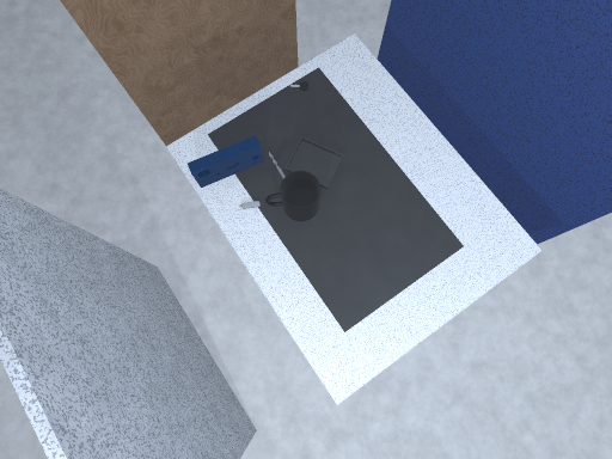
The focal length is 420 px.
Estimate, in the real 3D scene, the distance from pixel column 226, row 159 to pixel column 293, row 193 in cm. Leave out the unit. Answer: 17
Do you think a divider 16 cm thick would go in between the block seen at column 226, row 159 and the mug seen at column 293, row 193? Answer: No.
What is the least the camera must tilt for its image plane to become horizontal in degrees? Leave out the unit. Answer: 15
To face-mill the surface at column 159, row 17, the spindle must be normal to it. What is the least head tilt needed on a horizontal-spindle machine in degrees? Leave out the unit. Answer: 0
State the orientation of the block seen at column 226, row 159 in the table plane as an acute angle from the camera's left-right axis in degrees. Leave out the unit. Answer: 25
